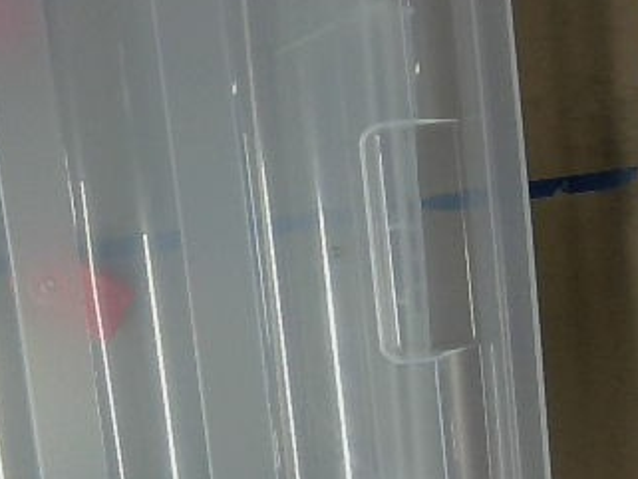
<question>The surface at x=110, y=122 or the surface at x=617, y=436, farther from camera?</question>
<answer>The surface at x=617, y=436.</answer>
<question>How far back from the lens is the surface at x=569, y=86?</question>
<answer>51.8 centimetres.</answer>
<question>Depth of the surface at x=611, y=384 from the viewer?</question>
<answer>53.7 centimetres.</answer>
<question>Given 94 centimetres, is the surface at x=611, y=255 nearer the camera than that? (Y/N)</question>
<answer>Y.</answer>
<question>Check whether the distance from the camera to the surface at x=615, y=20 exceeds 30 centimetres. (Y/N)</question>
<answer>Y.</answer>
